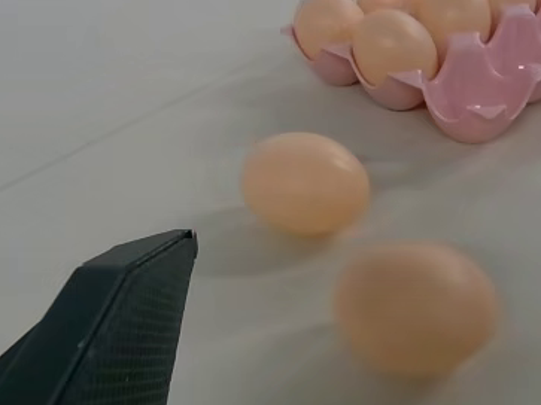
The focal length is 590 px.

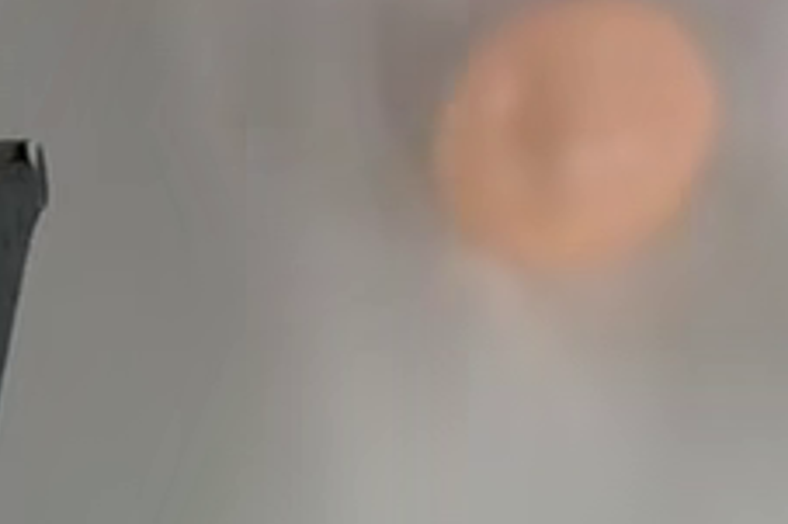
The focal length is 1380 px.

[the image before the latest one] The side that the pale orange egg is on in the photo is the right.
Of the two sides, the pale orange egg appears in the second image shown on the right.
